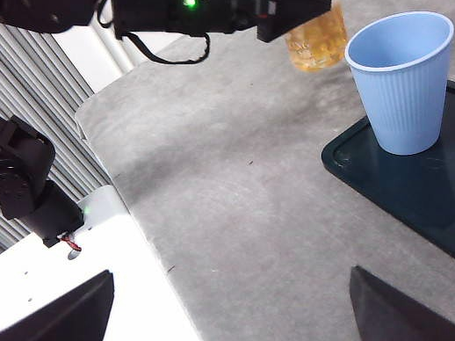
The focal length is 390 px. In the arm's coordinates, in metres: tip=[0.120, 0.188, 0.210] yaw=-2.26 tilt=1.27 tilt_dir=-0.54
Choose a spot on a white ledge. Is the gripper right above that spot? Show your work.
White ledge: at (139, 328)
Going straight down, the gripper lands: below the image
Gap right in the image ≈ -0.175 m
Gap up in the image ≈ 0.118 m
Image right, in the arm's axes = (cos(yaw), sin(yaw)) = (cos(-2.26), sin(-2.26)) = (-0.636, -0.772)
Image up, in the arm's axes = (-sin(yaw), cos(yaw)) = (0.772, -0.636)
Move = gap right × image right + gap up × image up = -0.175 × (-0.636, -0.772) + 0.118 × (0.772, -0.636) = (0.202, 0.060) m
Target = tip + move = (0.120, 0.188) + (0.202, 0.060) = (0.322, 0.248) m
Distance to move = √(0.202² + 0.060²) = 0.211 m
Lined up (within 0.02 m)? 0.211 ≥ 0.02, so no
